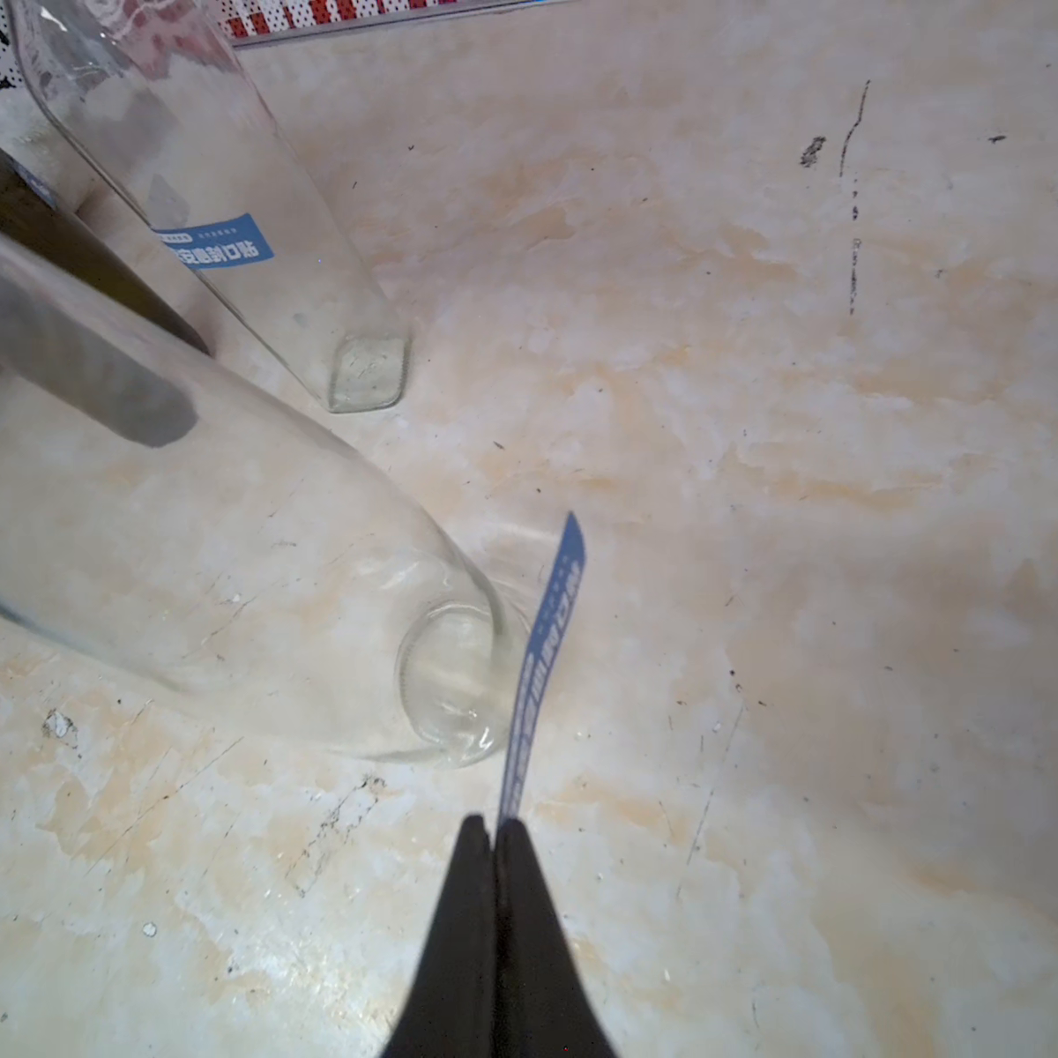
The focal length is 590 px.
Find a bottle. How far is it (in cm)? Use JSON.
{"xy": [143, 90], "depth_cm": 19.8}
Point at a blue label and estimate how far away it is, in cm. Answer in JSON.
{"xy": [225, 244], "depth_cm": 24.4}
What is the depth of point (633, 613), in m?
0.260
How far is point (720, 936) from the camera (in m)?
0.210
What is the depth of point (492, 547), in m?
0.294
